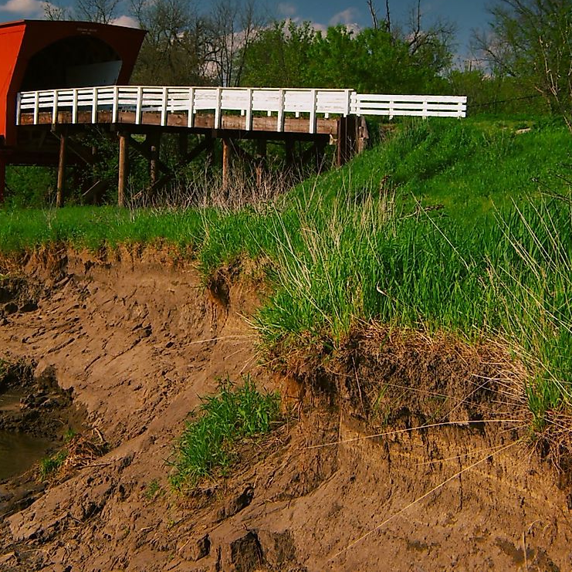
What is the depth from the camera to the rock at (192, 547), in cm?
545.3
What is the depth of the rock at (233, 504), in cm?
573.0
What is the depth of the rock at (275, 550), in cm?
514.5
